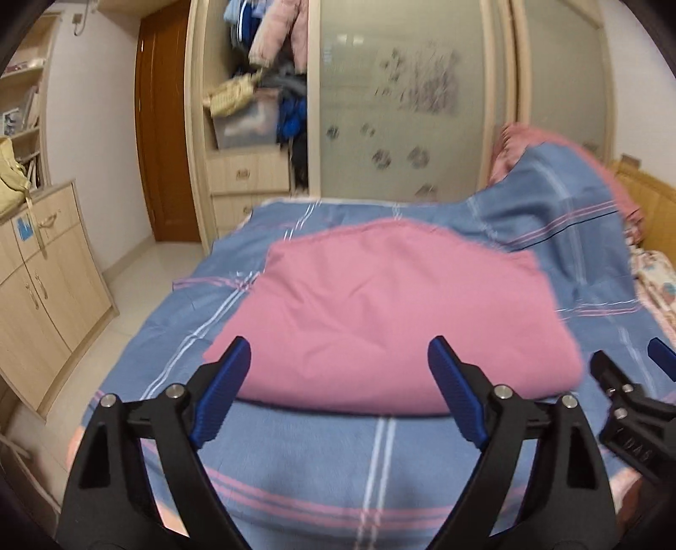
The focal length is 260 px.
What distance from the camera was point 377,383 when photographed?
24.8 centimetres

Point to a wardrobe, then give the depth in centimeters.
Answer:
(380, 97), 89.4 centimeters

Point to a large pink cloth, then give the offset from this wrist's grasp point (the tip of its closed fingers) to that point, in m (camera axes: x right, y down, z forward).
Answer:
(380,312), offset (0.049, 0.015, 0.171)

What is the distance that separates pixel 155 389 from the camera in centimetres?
26.1

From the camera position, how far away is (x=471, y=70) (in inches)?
30.54

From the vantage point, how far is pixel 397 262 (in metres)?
0.375

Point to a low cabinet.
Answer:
[46, 271]

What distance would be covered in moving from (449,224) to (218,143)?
43.61 inches

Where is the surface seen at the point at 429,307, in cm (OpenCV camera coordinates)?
(11.0, 4.5, 29.9)

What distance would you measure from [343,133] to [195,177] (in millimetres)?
718

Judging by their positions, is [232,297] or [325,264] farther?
[232,297]

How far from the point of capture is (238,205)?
3.996ft

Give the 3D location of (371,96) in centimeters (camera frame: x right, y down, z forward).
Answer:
(13.5, -71.5, 89.2)

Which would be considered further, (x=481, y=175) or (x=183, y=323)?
(x=481, y=175)

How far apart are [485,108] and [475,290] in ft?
3.419

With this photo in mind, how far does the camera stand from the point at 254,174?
1.129m

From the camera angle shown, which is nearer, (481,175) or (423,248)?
(423,248)

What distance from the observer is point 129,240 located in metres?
1.527

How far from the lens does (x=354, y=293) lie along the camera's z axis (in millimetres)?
332

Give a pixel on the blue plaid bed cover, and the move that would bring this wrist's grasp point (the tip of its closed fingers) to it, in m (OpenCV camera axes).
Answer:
(295, 457), offset (-0.045, 0.162, 0.089)

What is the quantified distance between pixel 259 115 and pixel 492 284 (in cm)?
115.7
